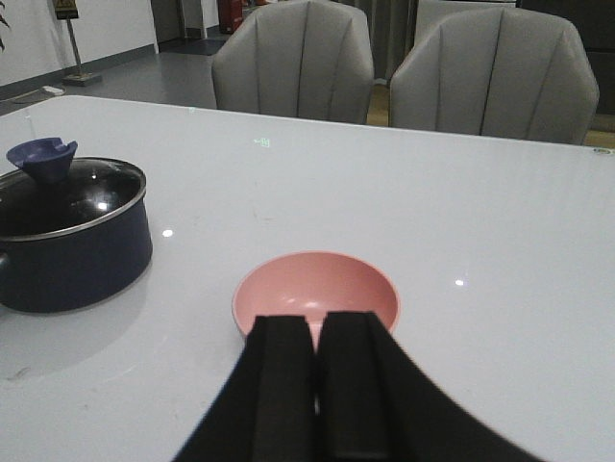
Please tell me the depth of pixel (309, 39) as seen from the camera. Measure in mm.

about 1382 mm

Looking at this photo, what's the depth of pixel (428, 123) in mm?

about 1255 mm

How far is pixel (532, 421) from where the picture was taken in mm?

about 349 mm

How far away from the viewer does pixel (563, 334) sit in mm?

about 426 mm

